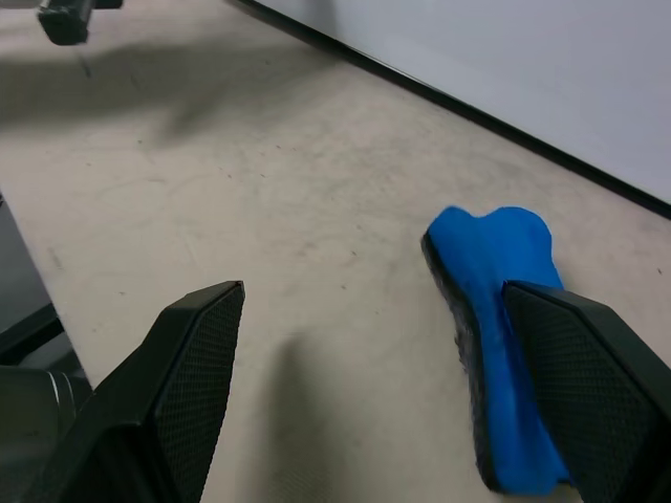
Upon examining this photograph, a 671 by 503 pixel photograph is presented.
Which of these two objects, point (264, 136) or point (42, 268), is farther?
point (264, 136)

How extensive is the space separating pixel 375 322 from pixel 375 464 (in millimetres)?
41

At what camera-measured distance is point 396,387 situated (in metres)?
0.116

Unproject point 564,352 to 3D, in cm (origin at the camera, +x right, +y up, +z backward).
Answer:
(4.4, -1.9, -7.6)

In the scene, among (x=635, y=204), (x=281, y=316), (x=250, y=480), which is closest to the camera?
(x=250, y=480)

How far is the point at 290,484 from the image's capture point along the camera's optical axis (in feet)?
0.327

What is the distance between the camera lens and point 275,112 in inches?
7.91

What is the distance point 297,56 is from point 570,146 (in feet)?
0.498

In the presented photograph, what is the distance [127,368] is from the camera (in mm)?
65

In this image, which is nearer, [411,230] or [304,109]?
[411,230]

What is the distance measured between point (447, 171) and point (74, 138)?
170 mm

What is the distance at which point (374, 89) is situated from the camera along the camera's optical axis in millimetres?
215

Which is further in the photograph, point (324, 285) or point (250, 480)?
point (324, 285)

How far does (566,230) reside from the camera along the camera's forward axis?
15.7 cm

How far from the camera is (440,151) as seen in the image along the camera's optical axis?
18.5cm

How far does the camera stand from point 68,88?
0.217 meters

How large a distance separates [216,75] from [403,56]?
0.100m

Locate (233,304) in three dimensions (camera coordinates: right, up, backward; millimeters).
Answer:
(-22, -12, -94)

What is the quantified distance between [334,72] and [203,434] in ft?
0.660

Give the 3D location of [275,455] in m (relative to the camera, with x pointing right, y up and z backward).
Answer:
(-0.014, -0.052, -0.104)

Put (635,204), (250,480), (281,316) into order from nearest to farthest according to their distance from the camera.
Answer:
(250,480)
(281,316)
(635,204)

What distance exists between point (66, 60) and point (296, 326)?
0.224m

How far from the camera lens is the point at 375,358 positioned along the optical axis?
0.398 feet
